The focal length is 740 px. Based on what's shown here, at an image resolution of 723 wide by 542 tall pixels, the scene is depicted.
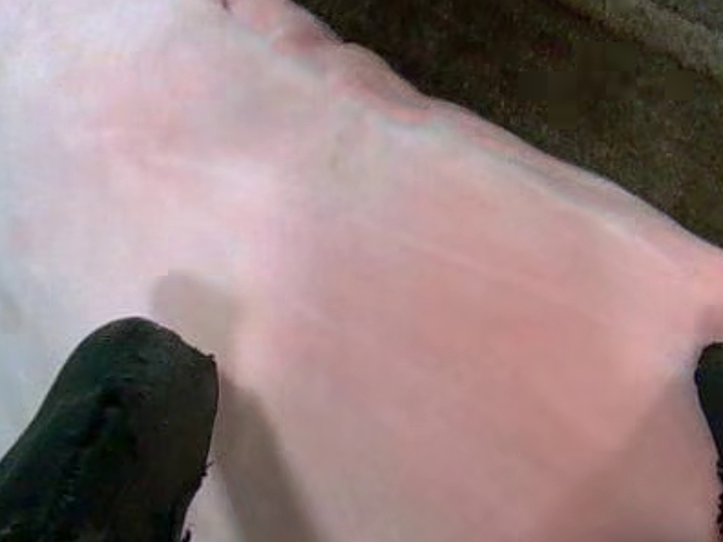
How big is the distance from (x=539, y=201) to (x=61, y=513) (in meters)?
0.069

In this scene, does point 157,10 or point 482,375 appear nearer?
point 482,375

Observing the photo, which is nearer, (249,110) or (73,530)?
(73,530)

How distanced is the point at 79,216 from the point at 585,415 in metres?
0.095

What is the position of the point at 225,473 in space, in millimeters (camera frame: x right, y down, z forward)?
(-22, 33, 120)

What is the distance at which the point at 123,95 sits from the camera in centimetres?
13.6

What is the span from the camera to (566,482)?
0.316ft

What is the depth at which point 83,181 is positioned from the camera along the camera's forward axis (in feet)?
0.455

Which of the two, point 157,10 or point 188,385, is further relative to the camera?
point 157,10

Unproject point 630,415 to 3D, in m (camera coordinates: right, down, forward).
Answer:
(0.035, 0.019, 0.095)

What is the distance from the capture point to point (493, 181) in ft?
0.337

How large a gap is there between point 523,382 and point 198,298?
5.4 cm

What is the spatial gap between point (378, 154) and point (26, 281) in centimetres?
7.8

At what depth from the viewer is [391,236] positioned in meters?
0.108

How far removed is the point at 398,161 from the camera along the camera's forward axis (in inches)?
4.34

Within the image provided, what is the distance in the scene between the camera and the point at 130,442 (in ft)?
0.244

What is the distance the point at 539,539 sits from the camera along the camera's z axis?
3.83 inches

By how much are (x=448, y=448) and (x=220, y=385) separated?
37mm

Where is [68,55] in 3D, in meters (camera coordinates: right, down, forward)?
(-0.056, -0.041, 0.148)

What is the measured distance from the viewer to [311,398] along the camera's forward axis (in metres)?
0.112

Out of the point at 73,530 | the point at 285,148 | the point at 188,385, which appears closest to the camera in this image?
the point at 73,530

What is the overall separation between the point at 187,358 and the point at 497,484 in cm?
4.5

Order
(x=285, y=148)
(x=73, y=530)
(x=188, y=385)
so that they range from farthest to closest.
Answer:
(x=285, y=148)
(x=188, y=385)
(x=73, y=530)
